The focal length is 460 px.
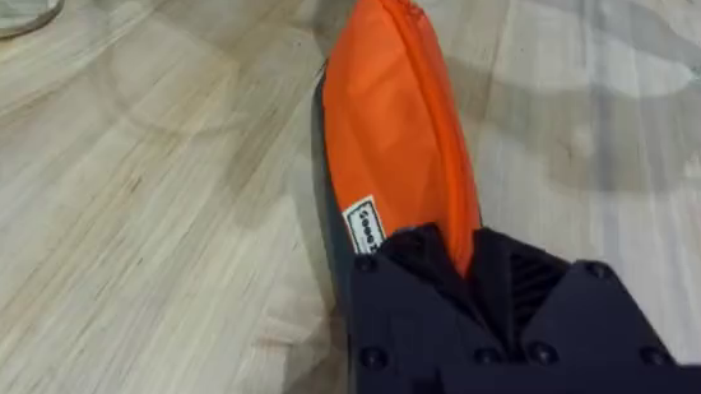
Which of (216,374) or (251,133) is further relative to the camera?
(251,133)

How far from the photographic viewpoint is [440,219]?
194 mm

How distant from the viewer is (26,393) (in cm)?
19.2

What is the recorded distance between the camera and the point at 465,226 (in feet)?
0.612

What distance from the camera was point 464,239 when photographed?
0.605 ft

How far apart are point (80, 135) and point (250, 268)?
0.436 feet

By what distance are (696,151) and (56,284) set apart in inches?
19.99

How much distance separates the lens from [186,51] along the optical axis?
0.340m

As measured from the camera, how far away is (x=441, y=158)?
199 mm

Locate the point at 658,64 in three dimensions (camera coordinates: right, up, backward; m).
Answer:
(0.332, 0.143, -0.511)

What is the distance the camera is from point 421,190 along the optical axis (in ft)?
0.669

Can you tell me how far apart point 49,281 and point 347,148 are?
0.159 meters

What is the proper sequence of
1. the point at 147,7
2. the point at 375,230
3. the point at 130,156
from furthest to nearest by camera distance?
1. the point at 147,7
2. the point at 130,156
3. the point at 375,230

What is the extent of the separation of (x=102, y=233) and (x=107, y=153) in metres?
0.056

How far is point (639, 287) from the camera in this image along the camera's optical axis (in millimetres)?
315

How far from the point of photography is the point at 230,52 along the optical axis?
35.0 centimetres

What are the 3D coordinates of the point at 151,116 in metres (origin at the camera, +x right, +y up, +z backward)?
(-0.129, 0.052, -0.296)

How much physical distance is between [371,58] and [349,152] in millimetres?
49

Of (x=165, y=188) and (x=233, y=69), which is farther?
(x=233, y=69)

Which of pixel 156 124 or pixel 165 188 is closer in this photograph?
pixel 165 188

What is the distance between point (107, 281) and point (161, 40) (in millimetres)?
195

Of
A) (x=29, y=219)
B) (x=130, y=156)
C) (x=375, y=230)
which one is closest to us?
(x=375, y=230)

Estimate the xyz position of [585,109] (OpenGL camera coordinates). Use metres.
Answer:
(0.211, 0.079, -0.424)
